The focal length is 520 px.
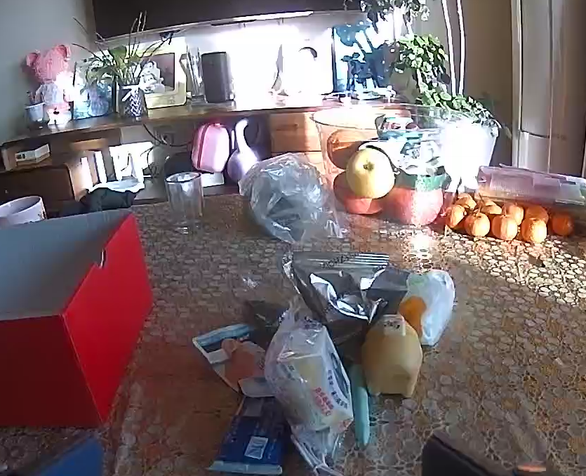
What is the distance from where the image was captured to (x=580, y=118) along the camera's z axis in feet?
5.231

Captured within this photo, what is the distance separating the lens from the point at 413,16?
1.836m

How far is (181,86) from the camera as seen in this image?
7.097 ft

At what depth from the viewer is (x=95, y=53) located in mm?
2142

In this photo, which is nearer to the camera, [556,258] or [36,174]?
[556,258]

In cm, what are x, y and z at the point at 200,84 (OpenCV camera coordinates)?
(-38.3, -65.9, 214.2)

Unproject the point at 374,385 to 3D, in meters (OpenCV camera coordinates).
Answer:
(0.065, 0.114, 0.395)

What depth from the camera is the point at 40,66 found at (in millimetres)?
2139

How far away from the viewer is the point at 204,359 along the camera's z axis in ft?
1.519

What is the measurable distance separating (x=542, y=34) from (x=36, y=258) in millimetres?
1725

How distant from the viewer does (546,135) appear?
171.6cm

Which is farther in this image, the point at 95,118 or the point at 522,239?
the point at 95,118

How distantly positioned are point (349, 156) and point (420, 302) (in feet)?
1.179

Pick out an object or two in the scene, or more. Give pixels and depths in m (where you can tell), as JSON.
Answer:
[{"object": "silver pouch", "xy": [337, 293], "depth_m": 0.459}, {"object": "grey plastic bag", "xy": [288, 199], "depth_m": 0.686}, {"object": "yellow bottle", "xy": [393, 357], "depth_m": 0.389}, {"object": "glass", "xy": [184, 199]}, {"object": "blue bar", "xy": [252, 444], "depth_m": 0.341}]

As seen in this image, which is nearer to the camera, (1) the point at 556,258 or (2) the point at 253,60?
(1) the point at 556,258

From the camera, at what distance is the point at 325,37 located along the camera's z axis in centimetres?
206.7

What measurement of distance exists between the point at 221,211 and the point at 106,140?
1516 mm

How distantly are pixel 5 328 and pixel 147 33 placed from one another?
2.016 meters
